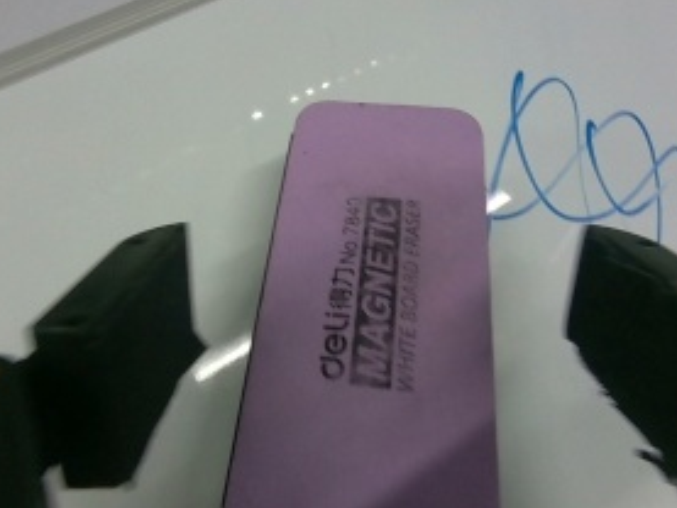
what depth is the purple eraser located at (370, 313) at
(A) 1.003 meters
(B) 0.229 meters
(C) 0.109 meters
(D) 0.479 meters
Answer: C
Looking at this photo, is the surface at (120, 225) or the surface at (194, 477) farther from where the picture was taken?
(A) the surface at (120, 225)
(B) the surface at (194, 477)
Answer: A
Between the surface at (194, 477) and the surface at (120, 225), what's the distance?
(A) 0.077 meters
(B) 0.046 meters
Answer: A
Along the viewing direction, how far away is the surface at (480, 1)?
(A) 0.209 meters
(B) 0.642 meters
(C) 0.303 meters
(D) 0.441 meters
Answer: A
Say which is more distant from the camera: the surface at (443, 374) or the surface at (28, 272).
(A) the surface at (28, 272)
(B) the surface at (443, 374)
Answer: A
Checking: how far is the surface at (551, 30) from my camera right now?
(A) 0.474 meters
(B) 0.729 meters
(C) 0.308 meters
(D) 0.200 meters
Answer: D
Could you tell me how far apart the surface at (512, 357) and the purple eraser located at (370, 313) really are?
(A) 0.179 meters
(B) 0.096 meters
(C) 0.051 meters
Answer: C
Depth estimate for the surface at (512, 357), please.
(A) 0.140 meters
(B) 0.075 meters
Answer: A
